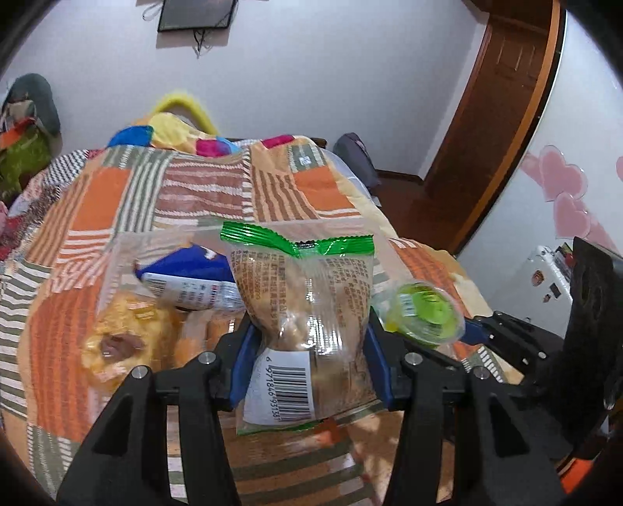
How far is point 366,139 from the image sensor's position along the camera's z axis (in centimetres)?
167.8

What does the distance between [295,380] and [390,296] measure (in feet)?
0.286

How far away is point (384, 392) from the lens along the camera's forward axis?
2.63 inches

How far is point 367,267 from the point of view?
0.373ft

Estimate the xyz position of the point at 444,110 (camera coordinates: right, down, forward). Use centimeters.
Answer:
(118.7, -126.1, 162.3)

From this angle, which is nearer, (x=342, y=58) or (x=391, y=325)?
(x=391, y=325)

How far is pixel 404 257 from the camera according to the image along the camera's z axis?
314 mm

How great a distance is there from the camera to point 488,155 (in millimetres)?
1369

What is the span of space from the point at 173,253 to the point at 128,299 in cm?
4.6

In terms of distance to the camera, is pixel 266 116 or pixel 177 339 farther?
pixel 266 116

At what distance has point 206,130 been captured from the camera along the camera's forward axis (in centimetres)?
120.7

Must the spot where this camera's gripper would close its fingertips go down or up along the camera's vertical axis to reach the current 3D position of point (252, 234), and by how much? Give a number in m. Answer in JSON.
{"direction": "up", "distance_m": 0.043}

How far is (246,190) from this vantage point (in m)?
0.485

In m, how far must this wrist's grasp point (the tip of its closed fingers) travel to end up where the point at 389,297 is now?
0.052

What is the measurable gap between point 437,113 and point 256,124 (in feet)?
5.030

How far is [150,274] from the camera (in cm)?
11.4

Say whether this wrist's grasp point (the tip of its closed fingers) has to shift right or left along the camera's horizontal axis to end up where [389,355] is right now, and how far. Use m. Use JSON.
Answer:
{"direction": "right", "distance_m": 0.029}

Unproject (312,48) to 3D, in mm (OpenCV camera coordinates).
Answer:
(5, -1206, 1036)

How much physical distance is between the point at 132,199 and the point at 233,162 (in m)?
0.250

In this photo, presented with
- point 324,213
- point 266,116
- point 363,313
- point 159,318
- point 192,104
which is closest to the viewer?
point 363,313

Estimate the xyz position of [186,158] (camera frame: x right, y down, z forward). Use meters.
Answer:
(-0.293, -0.218, 0.474)

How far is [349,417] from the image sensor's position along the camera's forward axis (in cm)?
16.5

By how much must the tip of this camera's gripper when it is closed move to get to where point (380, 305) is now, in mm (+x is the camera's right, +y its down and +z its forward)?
(43, -1, 13)

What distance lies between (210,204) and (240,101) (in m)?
1.119

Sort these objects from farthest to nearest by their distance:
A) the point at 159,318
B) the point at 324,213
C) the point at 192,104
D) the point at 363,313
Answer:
the point at 192,104, the point at 324,213, the point at 159,318, the point at 363,313

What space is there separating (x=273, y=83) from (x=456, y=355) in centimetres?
150.8
